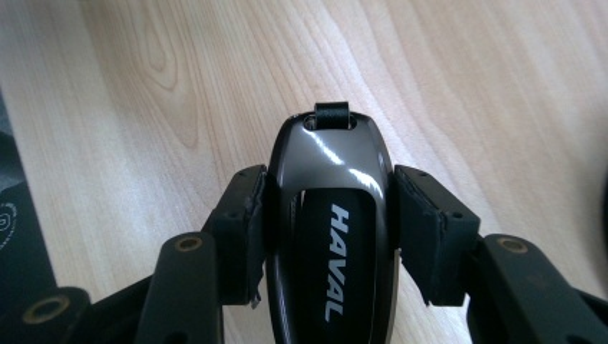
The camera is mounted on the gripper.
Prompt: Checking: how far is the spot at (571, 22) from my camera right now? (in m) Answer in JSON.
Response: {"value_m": 0.16}

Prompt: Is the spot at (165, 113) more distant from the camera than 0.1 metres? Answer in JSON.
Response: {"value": true}

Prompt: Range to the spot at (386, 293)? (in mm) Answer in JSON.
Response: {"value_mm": 82}

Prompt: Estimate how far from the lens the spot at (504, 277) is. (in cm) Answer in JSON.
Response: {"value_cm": 5}

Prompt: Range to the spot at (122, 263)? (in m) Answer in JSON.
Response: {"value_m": 0.17}

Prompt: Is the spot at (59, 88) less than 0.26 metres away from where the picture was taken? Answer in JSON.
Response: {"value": true}

